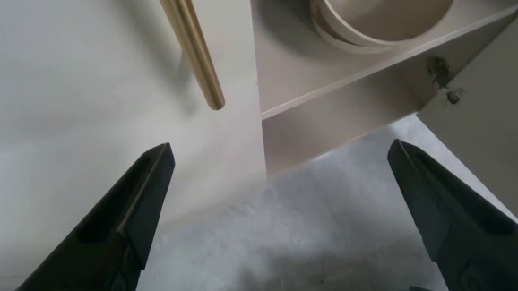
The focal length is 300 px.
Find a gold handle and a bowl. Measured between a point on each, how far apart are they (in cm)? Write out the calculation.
Gold handle: at (191, 27), depth ≈ 12.6 cm
Bowl: at (372, 22), depth ≈ 34.2 cm
Gap across the image ≈ 18.9 cm
Depth gap = 34.2 - 12.6 = 21.6 cm
Straight-line distance = √(gap across the image² + depth gap²) = √(18.9² + 21.6²) = 28.7 cm
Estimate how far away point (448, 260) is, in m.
0.09
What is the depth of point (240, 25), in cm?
17.0
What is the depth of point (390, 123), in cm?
60.6
